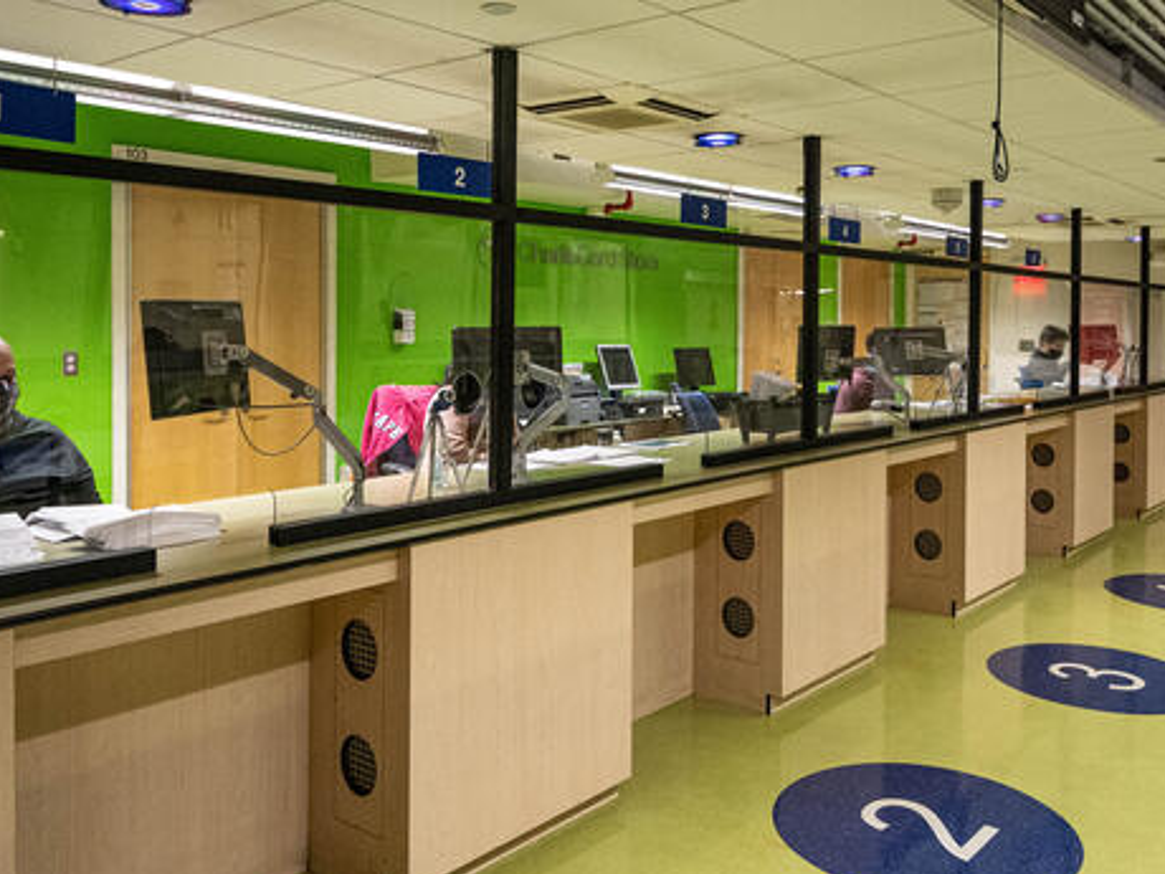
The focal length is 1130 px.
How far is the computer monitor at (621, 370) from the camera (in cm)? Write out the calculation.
Edges: (618, 344), (618, 391)
Real span ≈ 18.1 cm
Apparent span = 391 − 344 = 47 px
Depth = focal length × real span ÷ apparent span = 1130 × 18.1 ÷ 47 = 435.2 cm
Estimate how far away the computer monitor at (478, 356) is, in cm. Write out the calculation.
Edges: (450, 352), (562, 351)
Real span ≈ 37.7 cm
Apparent span = √((562 − 450)² + (352 − 351)²) = 112 px
Depth = focal length × real span ÷ apparent span = 1130 × 37.7 ÷ 112 = 380.4 cm
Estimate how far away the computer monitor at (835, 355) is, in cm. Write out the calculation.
Edges: (836, 324), (836, 380)
Real span ≈ 28.6 cm
Apparent span = 380 − 324 = 56 px
Depth = focal length × real span ÷ apparent span = 1130 × 28.6 ÷ 56 = 577.1 cm
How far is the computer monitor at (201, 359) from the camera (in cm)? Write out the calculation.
Edges: (193, 299), (193, 415)
Real span ≈ 29.5 cm
Apparent span = 415 − 299 = 116 px
Depth = focal length × real span ÷ apparent span = 1130 × 29.5 ÷ 116 = 287.4 cm
